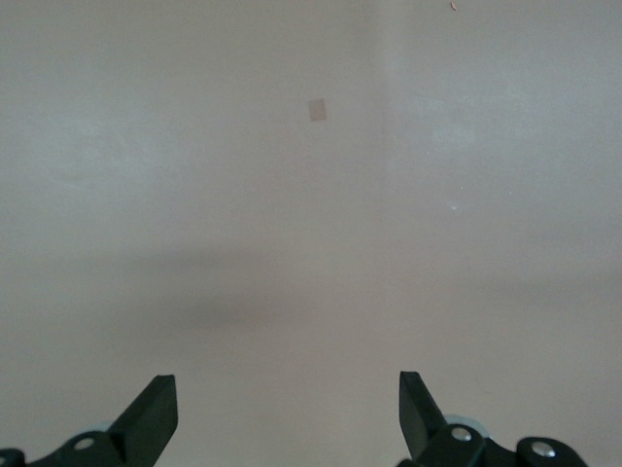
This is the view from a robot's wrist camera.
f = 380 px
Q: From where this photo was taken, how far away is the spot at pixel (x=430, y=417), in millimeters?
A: 114 millimeters, roughly.
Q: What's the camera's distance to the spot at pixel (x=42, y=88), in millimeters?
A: 551 millimeters from the camera.
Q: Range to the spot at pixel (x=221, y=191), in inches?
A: That's 22.2 inches.
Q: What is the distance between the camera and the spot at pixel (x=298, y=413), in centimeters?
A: It's about 61.8 centimeters away.
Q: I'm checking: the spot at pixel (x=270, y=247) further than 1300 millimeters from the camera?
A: no
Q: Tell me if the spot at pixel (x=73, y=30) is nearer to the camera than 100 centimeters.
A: yes
